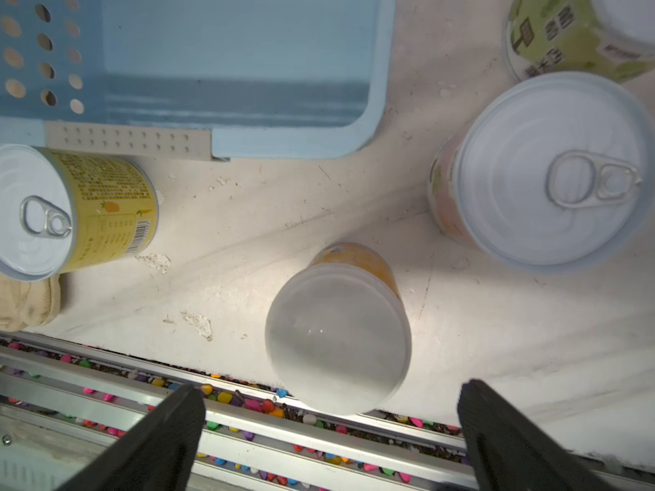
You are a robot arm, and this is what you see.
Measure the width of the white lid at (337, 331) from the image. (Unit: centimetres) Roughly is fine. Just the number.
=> 6
